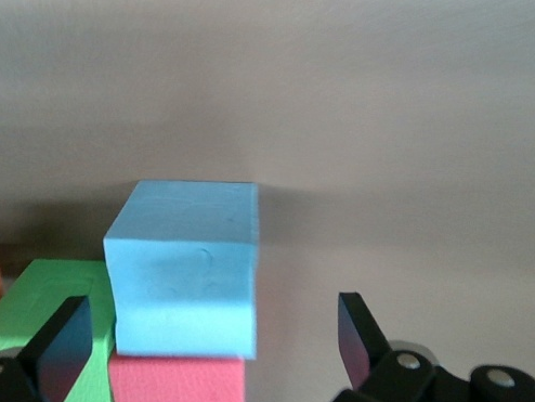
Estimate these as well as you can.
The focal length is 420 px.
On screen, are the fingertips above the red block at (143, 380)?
Yes.
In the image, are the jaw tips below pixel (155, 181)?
Yes.
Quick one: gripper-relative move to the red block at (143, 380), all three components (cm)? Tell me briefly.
The red block at (143, 380) is 3.4 cm to the left, 4.9 cm down and 2.1 cm forward.
